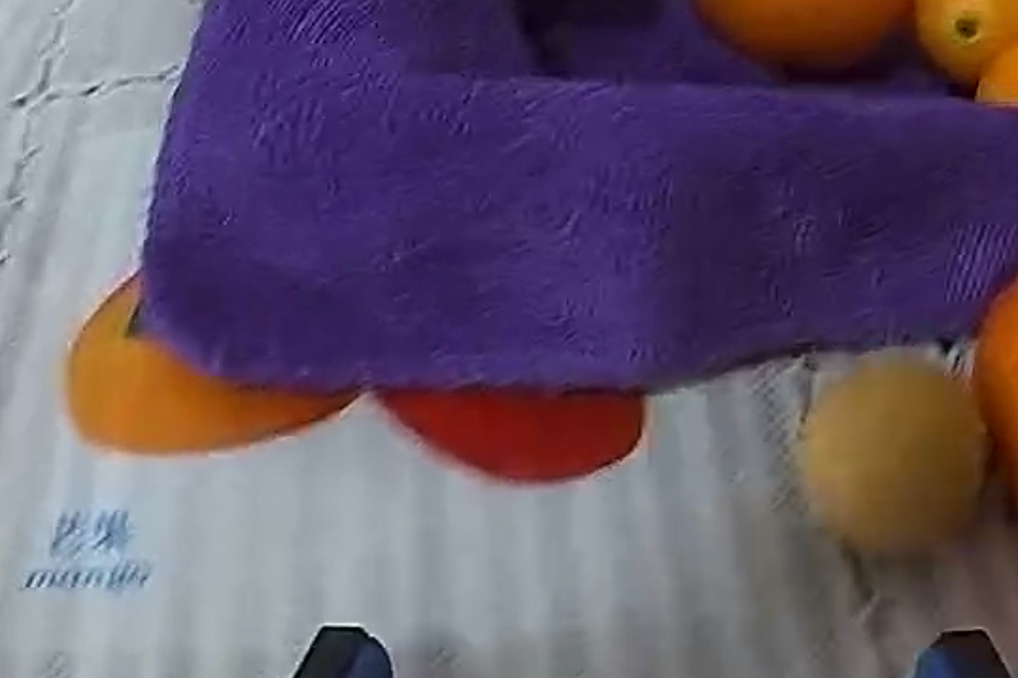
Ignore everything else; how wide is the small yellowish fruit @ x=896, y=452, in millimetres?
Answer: 24 mm.
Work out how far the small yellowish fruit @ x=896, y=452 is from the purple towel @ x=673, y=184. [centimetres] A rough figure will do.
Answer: 4 cm.
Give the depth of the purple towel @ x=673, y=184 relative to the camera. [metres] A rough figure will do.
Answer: 0.14 m.
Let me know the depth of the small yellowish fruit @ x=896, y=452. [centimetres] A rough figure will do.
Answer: 14 cm.
